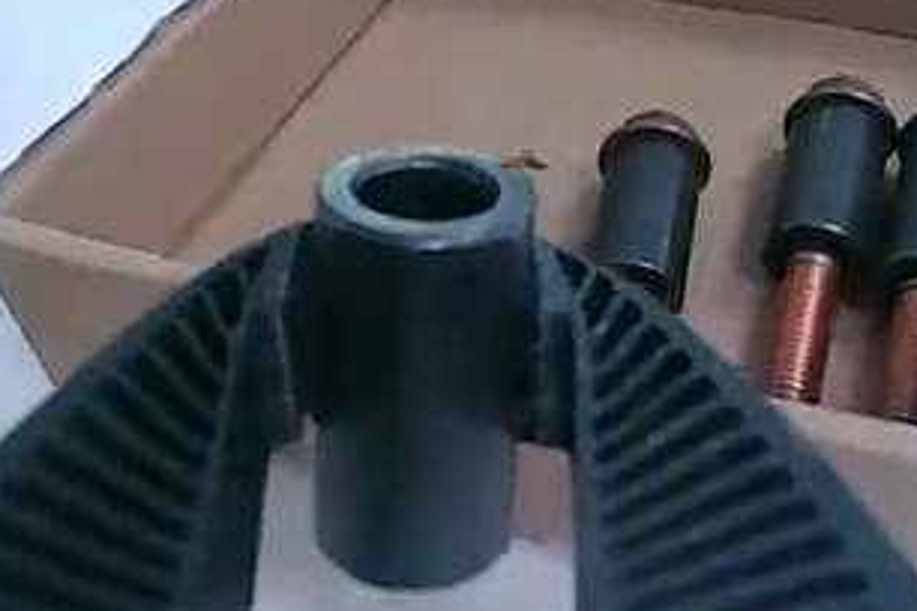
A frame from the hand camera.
Query: Planning a pinch grasp: is the upright black sleeve at (418,408) narrower than the 1.6 inches finger gap?
Result: Yes
Query: Depth to the box at (247,157), please. I need it in inches. Round it. Just the number.
Result: 11
Query: If I'm looking through this camera, how far away is the upright black sleeve at (418,408)? I need it in inches. Round it. Just the number.
Result: 5
